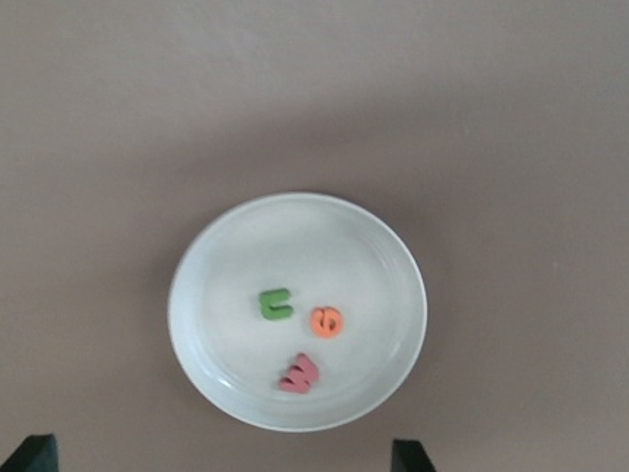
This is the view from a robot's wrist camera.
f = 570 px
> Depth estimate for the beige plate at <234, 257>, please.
That's 43.8 cm.
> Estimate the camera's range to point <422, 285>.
That's 43.3 cm.
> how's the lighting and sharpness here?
dim, soft light, slightly blurry
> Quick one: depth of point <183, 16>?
Roughly 39.7 cm from the viewpoint.
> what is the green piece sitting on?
the round whitish plate
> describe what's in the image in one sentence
A round whitish plate holding three small colored pieces, green, orange and pinkish-red, sits on a plain brownish-grey surface, with two dark gripper tips at the bottom edge.
